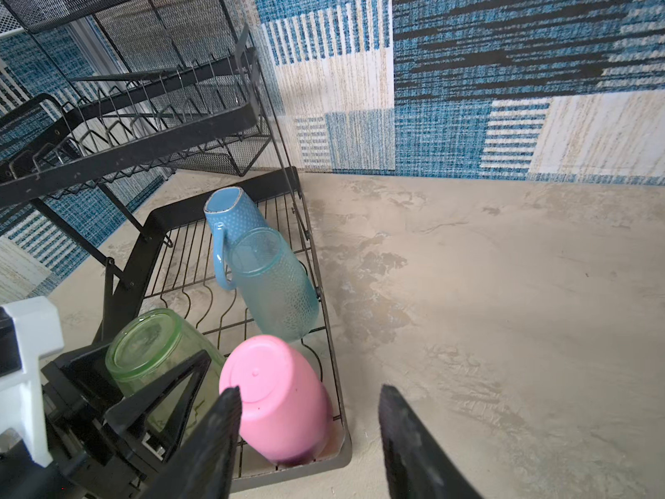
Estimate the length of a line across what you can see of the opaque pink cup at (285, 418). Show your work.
Actual size ≈ 11.3 cm
Opposite edges: (246, 340), (307, 461)
Size in pixels = sqrt((307 - 246)^2 + (461 - 340)^2) = 136 px
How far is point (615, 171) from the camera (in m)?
0.406
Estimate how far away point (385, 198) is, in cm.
49.1
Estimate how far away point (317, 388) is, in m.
0.236
